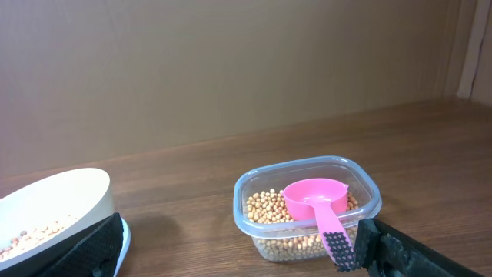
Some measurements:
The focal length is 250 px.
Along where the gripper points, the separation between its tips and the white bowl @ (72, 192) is 23 centimeters.
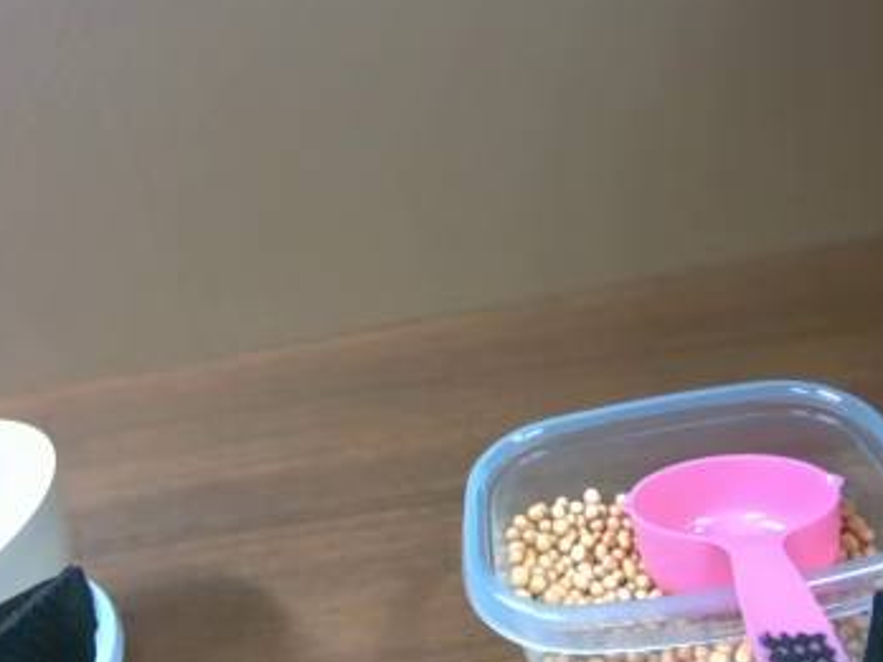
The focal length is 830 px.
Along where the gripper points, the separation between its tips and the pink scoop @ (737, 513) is 19 centimeters.
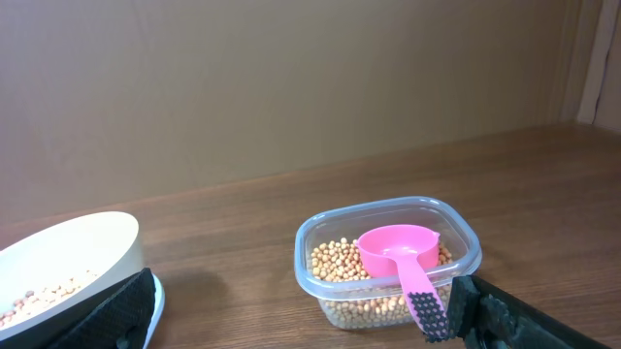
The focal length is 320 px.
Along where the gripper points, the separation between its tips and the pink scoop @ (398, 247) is 19 centimeters.
